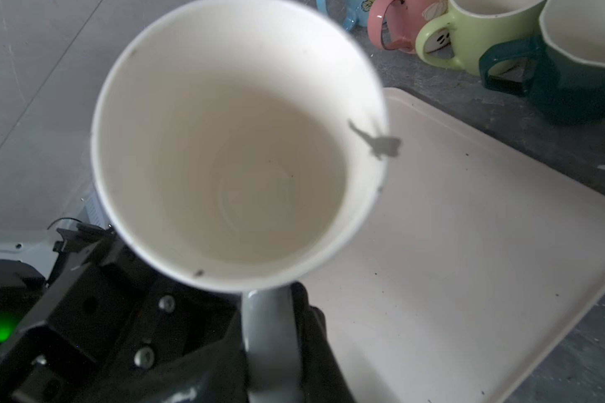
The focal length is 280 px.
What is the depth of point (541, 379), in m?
0.228
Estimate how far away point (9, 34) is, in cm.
47.9
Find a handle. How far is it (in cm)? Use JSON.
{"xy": [269, 322], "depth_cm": 7.7}
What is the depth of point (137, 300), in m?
0.130
